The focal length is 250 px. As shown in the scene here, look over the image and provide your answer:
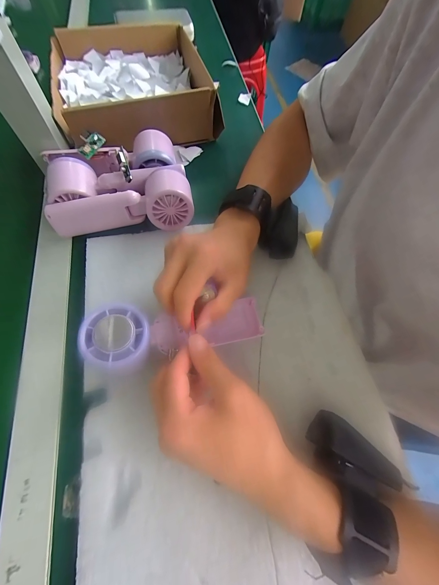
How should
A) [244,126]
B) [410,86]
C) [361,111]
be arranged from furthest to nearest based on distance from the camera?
1. [244,126]
2. [361,111]
3. [410,86]

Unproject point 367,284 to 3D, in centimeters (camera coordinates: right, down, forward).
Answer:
(16.4, -0.9, 27.6)

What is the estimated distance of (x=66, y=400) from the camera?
0.24 m

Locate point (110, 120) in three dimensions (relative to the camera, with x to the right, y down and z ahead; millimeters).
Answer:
(-144, -226, 326)

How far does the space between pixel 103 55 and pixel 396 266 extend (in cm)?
51.8

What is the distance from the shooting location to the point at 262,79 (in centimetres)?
115.8

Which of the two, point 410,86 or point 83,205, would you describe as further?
point 83,205

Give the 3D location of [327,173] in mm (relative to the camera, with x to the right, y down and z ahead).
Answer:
(149, -165, 345)

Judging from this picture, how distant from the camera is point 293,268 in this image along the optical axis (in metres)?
0.30

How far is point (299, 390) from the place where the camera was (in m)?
0.24

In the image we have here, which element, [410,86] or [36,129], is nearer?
[410,86]

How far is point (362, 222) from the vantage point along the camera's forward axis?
0.859ft

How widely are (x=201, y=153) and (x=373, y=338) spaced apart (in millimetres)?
354

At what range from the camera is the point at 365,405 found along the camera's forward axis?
238 mm

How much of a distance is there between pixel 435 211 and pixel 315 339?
15.2 cm

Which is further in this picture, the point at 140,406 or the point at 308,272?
the point at 308,272

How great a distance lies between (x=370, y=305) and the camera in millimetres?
277

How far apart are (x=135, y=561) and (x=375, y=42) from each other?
0.48 meters

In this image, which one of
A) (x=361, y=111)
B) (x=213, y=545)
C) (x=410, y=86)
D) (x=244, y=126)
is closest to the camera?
(x=213, y=545)

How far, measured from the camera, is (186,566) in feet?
0.62

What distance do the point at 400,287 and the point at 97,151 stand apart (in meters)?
0.37

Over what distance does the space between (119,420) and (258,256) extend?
220 millimetres

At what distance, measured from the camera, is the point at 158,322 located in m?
0.24
